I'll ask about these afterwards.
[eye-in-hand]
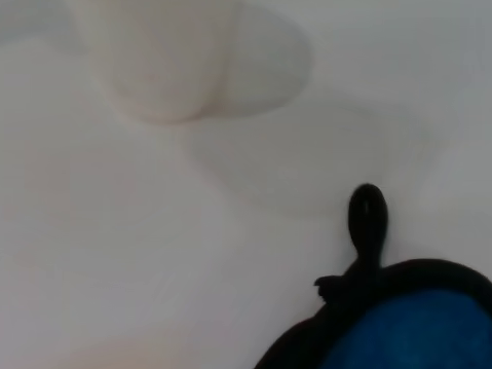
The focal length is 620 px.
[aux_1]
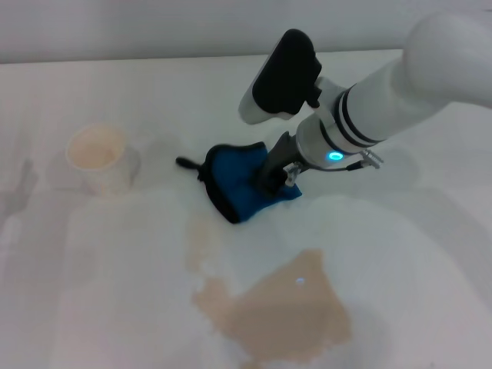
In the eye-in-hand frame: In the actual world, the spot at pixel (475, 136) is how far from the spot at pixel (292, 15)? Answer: The distance is about 9.4 cm.
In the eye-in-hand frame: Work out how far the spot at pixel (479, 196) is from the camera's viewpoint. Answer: 22.2 cm.
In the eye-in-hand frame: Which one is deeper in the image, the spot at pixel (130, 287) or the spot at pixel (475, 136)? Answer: The spot at pixel (475, 136) is further.
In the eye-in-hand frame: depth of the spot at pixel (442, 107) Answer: The camera is 24.5 cm from the spot at pixel (442, 107).
